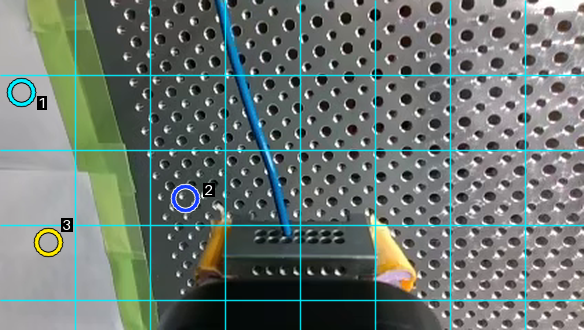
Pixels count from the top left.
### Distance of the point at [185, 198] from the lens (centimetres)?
The depth is 36.3 cm.

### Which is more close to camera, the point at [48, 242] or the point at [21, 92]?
The point at [21, 92], by the look of it.

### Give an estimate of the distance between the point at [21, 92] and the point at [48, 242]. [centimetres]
Approximately 15.0 cm.

